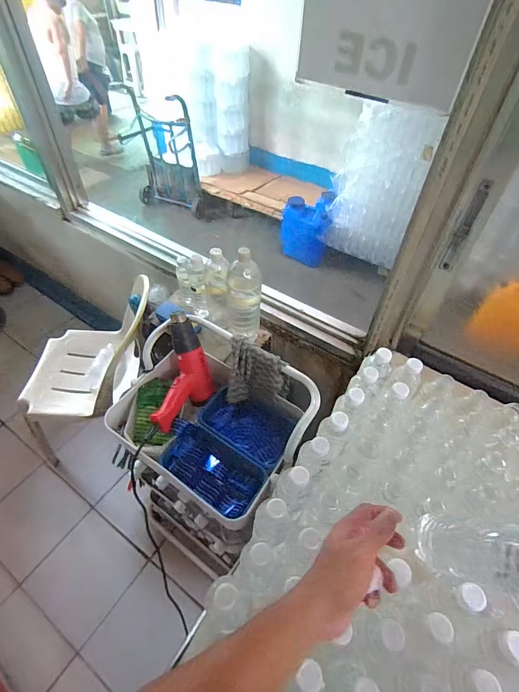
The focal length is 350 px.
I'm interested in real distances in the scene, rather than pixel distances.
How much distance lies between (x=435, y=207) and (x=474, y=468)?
1.383 ft

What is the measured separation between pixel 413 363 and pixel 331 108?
2374 mm

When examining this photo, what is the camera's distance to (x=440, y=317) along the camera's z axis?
217.5 cm

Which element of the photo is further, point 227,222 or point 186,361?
point 227,222

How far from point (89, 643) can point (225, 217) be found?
250.5cm

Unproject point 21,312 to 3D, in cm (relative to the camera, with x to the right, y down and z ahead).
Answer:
(-120.6, -17.2, 179.4)

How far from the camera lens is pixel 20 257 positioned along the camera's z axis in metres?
1.71

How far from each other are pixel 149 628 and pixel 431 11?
156.1cm

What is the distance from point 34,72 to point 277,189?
179.7 cm

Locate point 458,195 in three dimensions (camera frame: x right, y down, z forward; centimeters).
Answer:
(33.2, -25.2, 59.0)

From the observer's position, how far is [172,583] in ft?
3.66

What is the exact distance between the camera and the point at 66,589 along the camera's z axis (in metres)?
1.16

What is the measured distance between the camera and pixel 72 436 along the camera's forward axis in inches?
52.93

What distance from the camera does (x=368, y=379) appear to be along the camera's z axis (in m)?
0.61

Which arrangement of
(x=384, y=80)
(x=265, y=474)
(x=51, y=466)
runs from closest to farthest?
(x=384, y=80) → (x=265, y=474) → (x=51, y=466)

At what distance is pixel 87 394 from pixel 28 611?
684 millimetres

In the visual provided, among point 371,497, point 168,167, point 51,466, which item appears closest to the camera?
point 371,497

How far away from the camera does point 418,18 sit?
50.0 cm

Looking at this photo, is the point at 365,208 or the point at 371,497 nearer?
the point at 371,497

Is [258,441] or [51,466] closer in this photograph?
[258,441]

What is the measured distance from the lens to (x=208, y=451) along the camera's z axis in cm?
80.0

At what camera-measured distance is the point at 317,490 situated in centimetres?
49.6

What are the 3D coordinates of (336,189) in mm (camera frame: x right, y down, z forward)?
(449, -910, 2060)
